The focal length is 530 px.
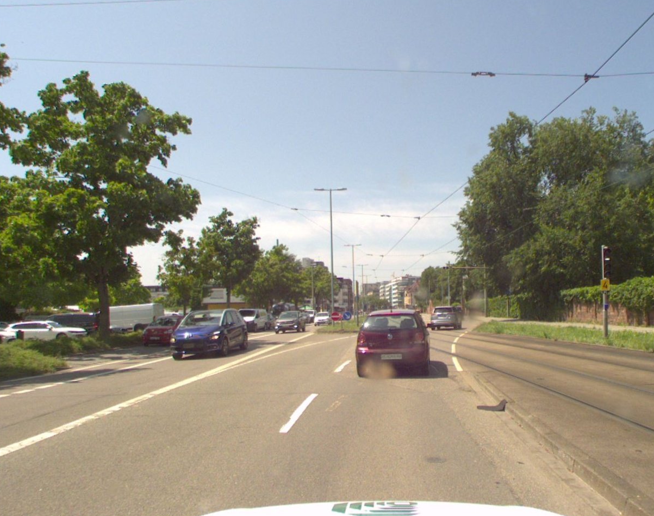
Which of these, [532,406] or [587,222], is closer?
[532,406]

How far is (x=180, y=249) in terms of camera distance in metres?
36.4

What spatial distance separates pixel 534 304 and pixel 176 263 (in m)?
30.6

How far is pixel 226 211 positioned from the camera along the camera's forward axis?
46425 millimetres

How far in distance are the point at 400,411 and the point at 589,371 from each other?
5.56m

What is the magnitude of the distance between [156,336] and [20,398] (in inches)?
634

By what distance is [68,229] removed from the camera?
2736 centimetres

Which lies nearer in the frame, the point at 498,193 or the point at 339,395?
the point at 339,395

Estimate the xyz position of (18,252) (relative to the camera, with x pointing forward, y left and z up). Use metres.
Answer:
(20.53, 11.29, 0.11)

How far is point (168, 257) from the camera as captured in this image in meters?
36.5

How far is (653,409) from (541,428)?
195 centimetres

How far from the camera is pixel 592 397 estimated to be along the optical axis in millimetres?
7556

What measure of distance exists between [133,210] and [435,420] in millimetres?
22553

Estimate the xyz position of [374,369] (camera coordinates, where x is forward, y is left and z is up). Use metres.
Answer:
(11.02, -1.05, -2.35)

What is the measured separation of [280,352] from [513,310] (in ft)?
135

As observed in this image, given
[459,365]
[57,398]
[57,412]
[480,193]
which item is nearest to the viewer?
[57,412]

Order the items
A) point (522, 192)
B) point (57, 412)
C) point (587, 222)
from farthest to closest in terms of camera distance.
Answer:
point (522, 192) > point (587, 222) > point (57, 412)

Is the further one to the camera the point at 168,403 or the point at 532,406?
the point at 168,403

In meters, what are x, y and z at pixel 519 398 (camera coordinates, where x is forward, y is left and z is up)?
(7.63, -2.93, -2.10)

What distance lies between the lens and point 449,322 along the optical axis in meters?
34.2

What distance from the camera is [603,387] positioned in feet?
28.2

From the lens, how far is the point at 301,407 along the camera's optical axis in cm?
810

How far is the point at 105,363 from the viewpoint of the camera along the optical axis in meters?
18.6
